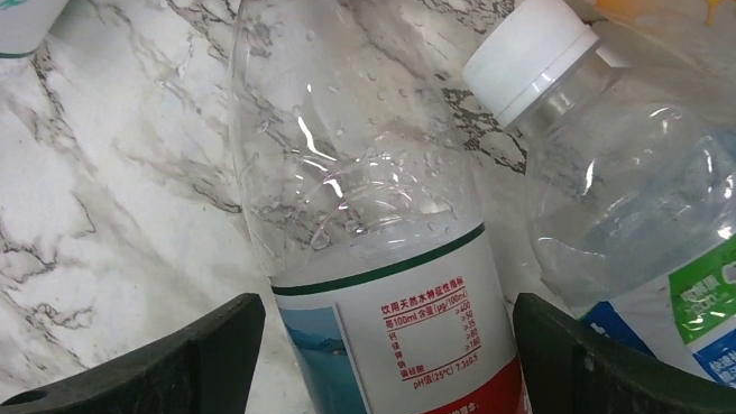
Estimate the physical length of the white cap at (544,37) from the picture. About 1 inch.
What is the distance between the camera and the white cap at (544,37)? About 4 inches.
